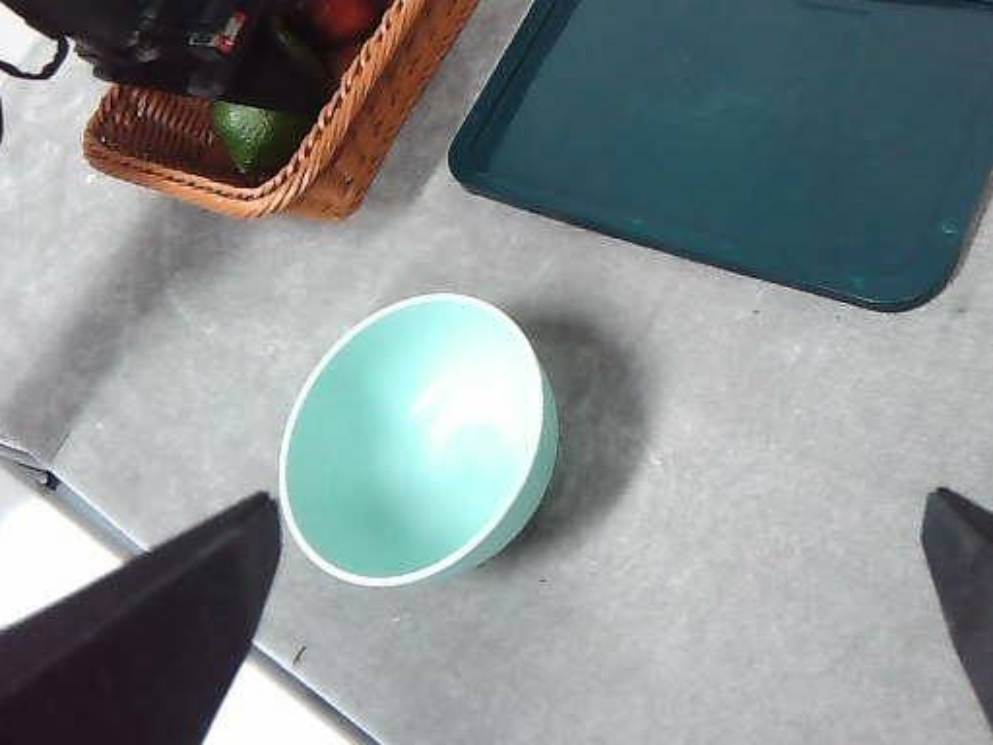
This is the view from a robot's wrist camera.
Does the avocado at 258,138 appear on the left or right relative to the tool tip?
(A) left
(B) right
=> (A) left
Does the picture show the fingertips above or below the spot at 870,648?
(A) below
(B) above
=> (B) above
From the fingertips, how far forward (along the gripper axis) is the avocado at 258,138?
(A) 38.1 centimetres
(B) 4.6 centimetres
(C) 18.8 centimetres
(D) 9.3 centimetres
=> (A) 38.1 centimetres
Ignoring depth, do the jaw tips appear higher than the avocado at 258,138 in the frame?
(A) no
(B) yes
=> (A) no
